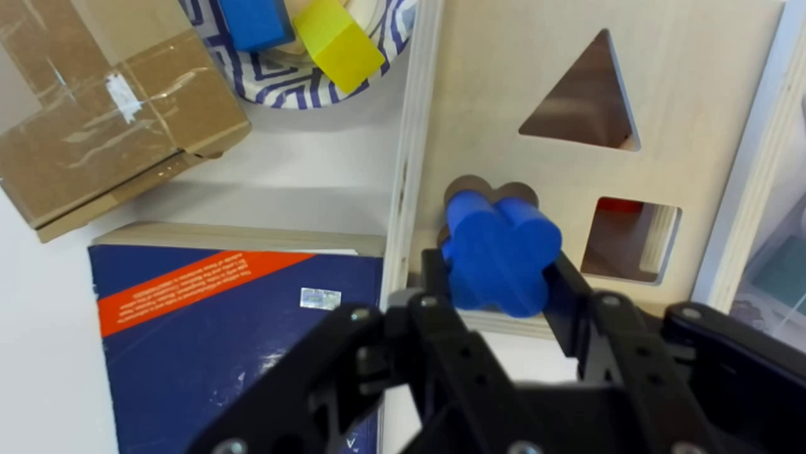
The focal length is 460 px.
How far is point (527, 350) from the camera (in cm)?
34.7
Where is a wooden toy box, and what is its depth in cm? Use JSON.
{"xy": [579, 171], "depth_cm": 18.5}
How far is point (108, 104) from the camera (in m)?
0.251
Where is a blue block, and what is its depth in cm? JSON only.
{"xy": [500, 255], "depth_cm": 15.2}
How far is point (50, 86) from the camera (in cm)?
25.1
